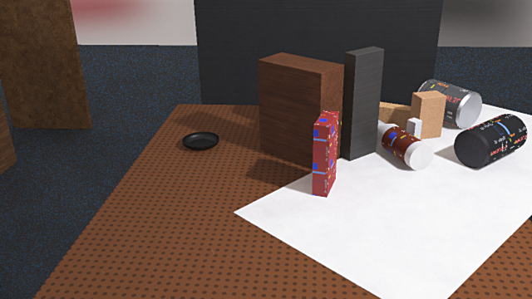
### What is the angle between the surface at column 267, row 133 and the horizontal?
90°

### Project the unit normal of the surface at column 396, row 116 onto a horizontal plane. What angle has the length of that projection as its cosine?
0°

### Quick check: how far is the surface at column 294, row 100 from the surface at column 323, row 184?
0.155 m

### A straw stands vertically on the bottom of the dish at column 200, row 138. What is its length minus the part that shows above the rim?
0.011 m

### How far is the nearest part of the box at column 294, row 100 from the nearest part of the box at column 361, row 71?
0.005 m

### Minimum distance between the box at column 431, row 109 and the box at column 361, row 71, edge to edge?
0.099 m

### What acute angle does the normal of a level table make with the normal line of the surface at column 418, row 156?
90°

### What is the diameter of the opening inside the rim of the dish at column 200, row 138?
0.067 m

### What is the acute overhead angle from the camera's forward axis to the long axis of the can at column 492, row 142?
53°

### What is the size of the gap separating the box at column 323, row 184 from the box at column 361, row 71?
0.070 m

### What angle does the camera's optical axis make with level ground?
25°

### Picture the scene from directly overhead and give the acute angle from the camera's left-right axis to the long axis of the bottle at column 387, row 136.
69°

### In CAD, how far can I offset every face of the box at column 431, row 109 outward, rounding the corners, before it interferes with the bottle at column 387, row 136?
0.045 m

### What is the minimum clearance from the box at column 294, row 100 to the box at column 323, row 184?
0.022 m

